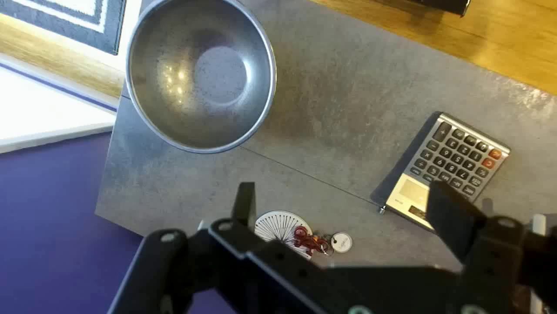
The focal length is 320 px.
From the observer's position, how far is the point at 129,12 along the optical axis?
4.529 ft

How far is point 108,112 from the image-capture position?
1.277 metres

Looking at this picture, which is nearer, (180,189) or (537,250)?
(537,250)

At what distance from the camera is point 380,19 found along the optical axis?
1.122m

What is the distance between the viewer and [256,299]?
98 millimetres

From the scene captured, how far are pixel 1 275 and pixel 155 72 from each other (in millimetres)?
338

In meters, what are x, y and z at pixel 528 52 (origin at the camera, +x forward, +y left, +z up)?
(1.063, -0.825, 0.353)

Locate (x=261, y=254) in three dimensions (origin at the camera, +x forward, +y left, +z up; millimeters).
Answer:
(92, 6, -27)

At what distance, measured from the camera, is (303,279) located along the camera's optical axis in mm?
82

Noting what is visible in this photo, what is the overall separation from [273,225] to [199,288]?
0.391 metres

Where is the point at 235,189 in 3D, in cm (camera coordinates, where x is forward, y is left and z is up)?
(50.8, 7.2, -4.9)

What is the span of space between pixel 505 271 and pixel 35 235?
0.620 m

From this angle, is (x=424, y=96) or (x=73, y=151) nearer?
(x=424, y=96)

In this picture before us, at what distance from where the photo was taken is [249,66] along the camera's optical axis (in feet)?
1.478

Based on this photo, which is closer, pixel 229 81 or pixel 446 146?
pixel 446 146

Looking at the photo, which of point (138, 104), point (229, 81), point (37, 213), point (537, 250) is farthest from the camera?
point (37, 213)

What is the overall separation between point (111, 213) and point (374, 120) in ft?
1.548

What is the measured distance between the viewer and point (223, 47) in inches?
17.74

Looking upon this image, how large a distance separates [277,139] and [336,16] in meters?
0.184

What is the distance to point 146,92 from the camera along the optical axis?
0.417m

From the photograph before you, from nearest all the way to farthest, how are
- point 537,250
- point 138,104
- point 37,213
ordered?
point 537,250, point 138,104, point 37,213

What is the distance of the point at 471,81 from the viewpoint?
0.409m

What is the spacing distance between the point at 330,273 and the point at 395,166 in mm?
398
